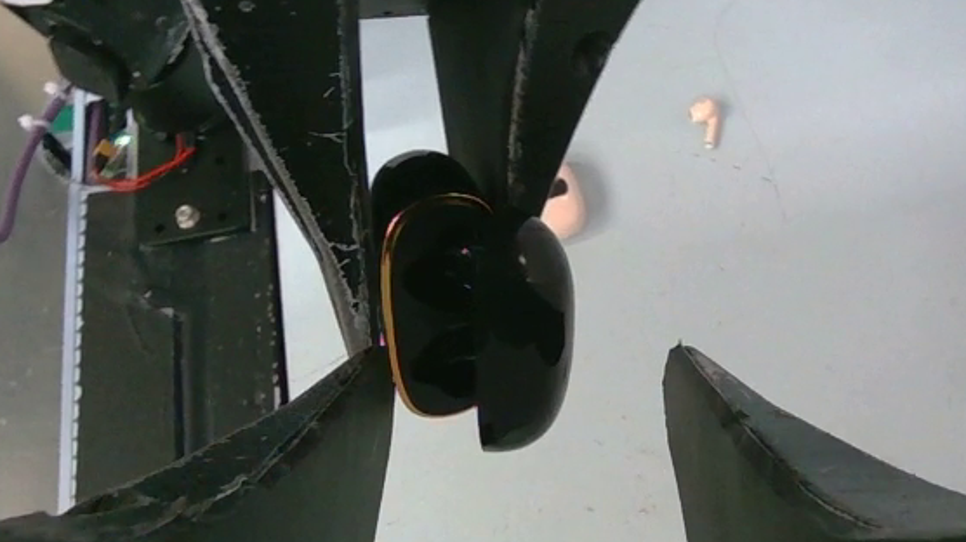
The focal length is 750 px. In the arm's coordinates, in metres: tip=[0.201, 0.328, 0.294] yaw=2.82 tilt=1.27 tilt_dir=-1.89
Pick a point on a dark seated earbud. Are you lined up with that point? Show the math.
Dark seated earbud: pixel (473, 259)
Where the gripper would land if it went straight down: (530, 361)
Offset right in the image: about -0.009 m
Offset up in the image: about 0.012 m
Image right, in the arm's axes = (cos(yaw), sin(yaw)) = (cos(2.82), sin(2.82)) = (-0.949, 0.316)
Image up, in the arm's axes = (-sin(yaw), cos(yaw)) = (-0.316, -0.949)
Move = offset right * image right + offset up * image up = -0.009 * (-0.949, 0.316) + 0.012 * (-0.316, -0.949) = (0.005, -0.014) m
New position = tip + move = (0.201, 0.328) + (0.005, -0.014) = (0.206, 0.314) m
Distance to move = sqrt(0.005^2 + (-0.014)^2) = 0.015 m
Lined up (within 0.02 m)? 0.015 < 0.02, so yes
